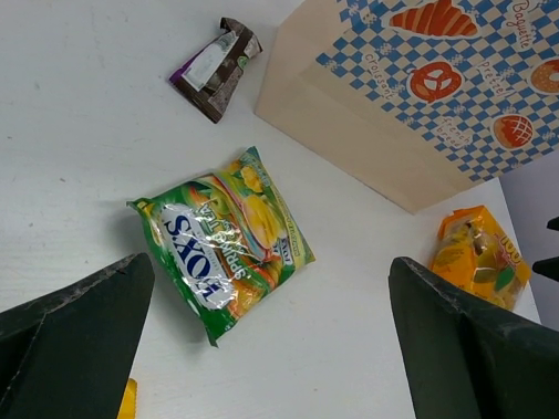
distance the green bag at (224, 240) to the brown bar wrapper at (214, 66): 184 millimeters
nearer item, the green bag at (224, 240) vs the brown bar wrapper at (214, 66): The green bag
measured depth of the spot at pixel (457, 326): 89 millimeters
nearer to lens (the spot at pixel (494, 366) / the spot at pixel (331, 156)): The spot at pixel (494, 366)
range to the spot at pixel (217, 81): 446 millimeters
